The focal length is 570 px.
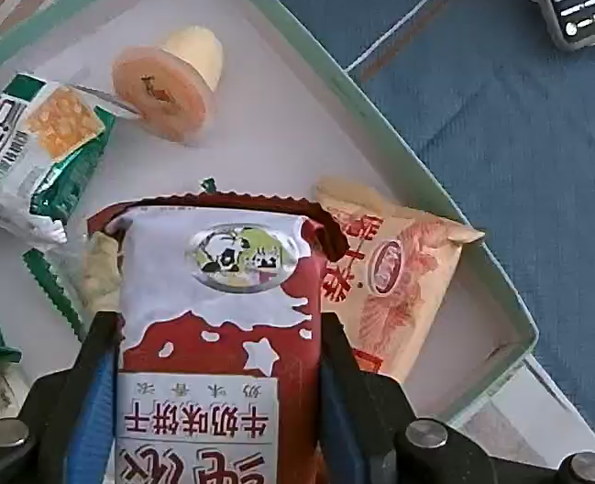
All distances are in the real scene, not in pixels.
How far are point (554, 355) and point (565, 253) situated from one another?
43 millimetres

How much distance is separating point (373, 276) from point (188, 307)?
0.09 m

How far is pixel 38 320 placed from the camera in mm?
209

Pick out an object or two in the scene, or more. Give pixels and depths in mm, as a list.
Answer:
- round orange cup [168,91]: 206 mm
- white-green pack [26,155]: 196 mm
- red-and-white biscuit pack [214,358]: 99 mm

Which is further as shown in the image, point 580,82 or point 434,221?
point 580,82

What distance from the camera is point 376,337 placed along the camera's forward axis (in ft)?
0.58

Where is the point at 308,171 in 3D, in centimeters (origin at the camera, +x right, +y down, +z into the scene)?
(0.5, -2.8, 22.7)

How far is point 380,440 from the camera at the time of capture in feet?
0.27

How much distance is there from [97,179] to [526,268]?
185 millimetres

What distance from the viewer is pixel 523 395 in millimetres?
210

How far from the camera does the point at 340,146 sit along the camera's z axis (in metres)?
0.23

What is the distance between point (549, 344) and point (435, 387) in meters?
0.06

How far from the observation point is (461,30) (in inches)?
9.75

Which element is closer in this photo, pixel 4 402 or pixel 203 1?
pixel 4 402

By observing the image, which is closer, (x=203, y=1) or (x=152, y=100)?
(x=152, y=100)

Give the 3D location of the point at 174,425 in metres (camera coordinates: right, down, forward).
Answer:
(-0.021, 0.033, 0.096)

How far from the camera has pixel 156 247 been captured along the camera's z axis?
10.4cm

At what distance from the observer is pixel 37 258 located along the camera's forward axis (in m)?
0.21
